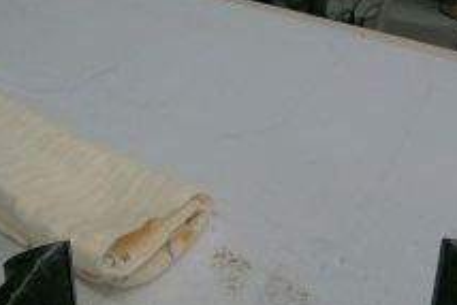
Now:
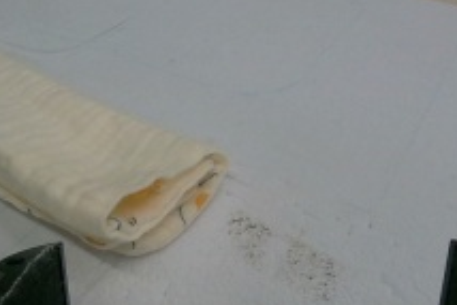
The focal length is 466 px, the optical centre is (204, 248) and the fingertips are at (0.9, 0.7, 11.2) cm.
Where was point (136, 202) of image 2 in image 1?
[130, 241]
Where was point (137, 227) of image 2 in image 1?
[130, 262]
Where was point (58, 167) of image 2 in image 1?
[59, 207]
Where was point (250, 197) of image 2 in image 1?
[233, 233]
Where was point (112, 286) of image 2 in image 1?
out of view
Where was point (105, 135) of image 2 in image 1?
[101, 176]
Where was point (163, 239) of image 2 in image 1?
[152, 273]
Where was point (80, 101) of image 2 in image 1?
[77, 143]
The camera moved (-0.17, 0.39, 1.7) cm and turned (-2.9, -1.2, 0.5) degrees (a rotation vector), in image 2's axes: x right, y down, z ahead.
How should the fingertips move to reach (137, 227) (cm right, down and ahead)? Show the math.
In image 1: (130, 262)
Lens distortion: small
Without the rotation = (130, 262) rotated by (2.9, 1.2, -0.5) degrees = (140, 239)
Disparity in y = 239 - 227 = 12 px
Pixels from centre = 239 - 248 = -9 px
Depth = (focal length × move down - pixels from centre × move ahead) / disparity = (466 × 0.39 - (-9) × 1.7) / 12 = (181.74 - (-15.3)) / 12 = 197.04 / 12 = 16.4 cm
Right of the camera = (x - centre x) × depth / focal length = (137 - 204) × 16.4 / 466 = -2.4 cm
Down from the camera = (y - centre y) × depth / focal length = (227 - 248) × 16.4 / 466 = -0.7 cm
From the fingertips = (right, down, depth) - fingertips = (-2.4, -0.7, 16.4) - (0.9, 0.7, 11.2) = (-3.3, -1.4, 5.2) cm
Between the fingers? no
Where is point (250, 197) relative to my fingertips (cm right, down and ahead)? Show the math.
In image 1: (233, 233)
Lens distortion: small
Without the rotation = (233, 233) rotated by (2.9, 1.2, -0.5) degrees = (243, 209)
Disparity in y = 209 - 197 = 12 px
Pixels from centre = 209 - 248 = -39 px
Depth = (focal length × move down - pixels from centre × move ahead) / disparity = (466 × 0.39 - (-39) × 1.7) / 12 = (181.74 - (-66.3)) / 12 = 248.04 / 12 = 20.7 cm
Right of the camera = (x - centre x) × depth / focal length = (250 - 204) × 20.7 / 466 = 2.0 cm
Down from the camera = (y - centre y) × depth / focal length = (197 - 248) × 20.7 / 466 = -2.3 cm
From the fingertips = (right, down, depth) - fingertips = (2.0, -2.3, 20.7) - (0.9, 0.7, 11.2) = (1.1, -3.0, 9.5) cm
Between the fingers? no
